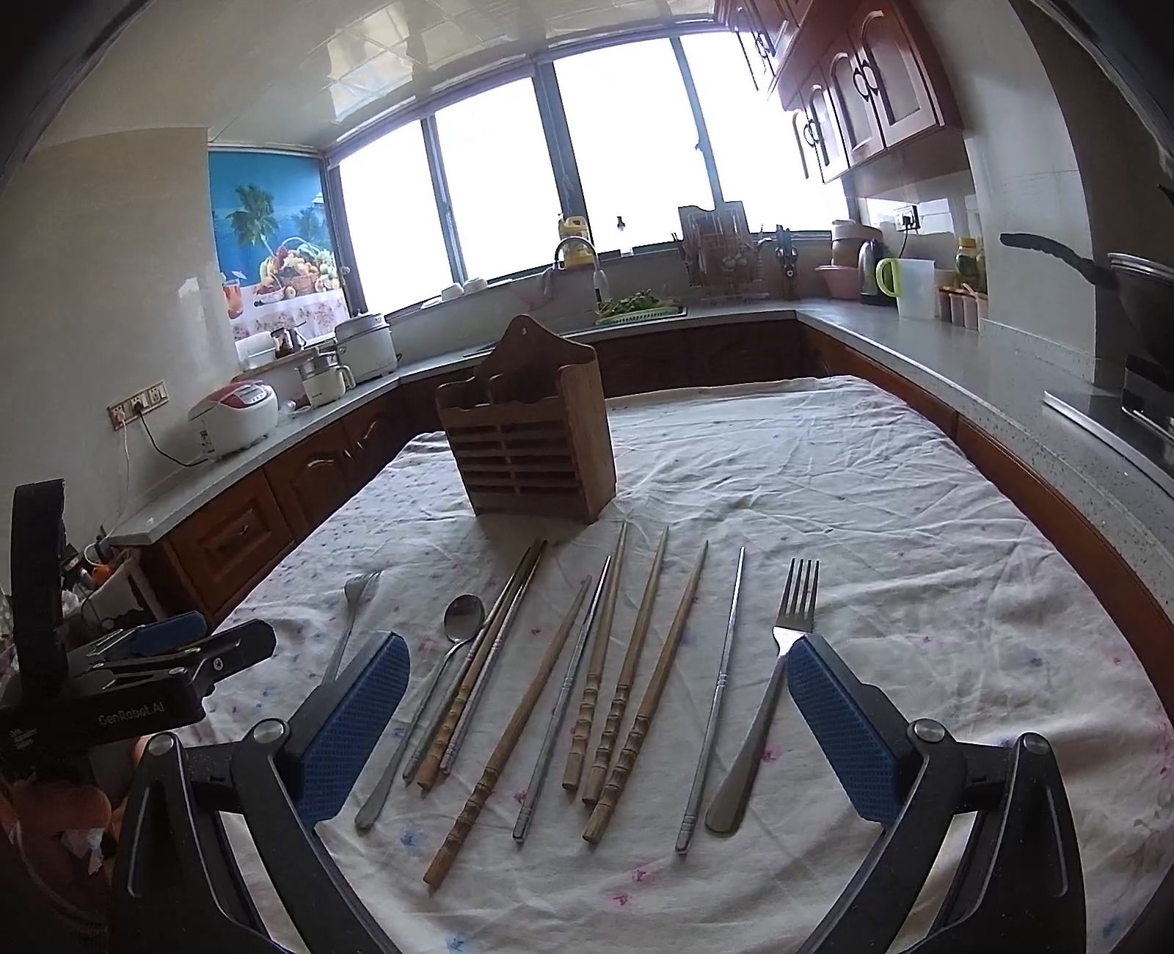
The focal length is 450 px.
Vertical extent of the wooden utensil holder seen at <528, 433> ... 153 mm
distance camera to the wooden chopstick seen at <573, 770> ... 185 mm
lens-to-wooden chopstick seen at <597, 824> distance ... 157 mm
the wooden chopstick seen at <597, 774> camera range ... 179 mm
